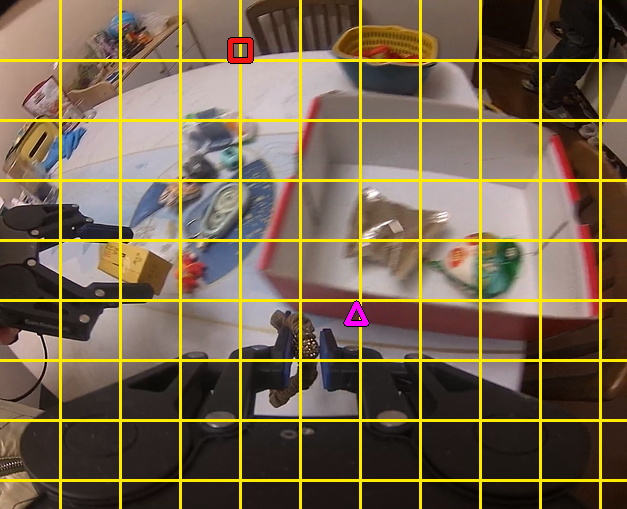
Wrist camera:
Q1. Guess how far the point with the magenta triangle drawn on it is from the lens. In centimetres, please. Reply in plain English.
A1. 25.4 cm from the camera.

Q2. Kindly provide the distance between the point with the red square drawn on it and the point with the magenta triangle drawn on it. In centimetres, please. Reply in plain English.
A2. About 141.3 cm, straight-line.

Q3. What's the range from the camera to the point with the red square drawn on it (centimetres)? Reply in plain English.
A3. About 108.7 cm.

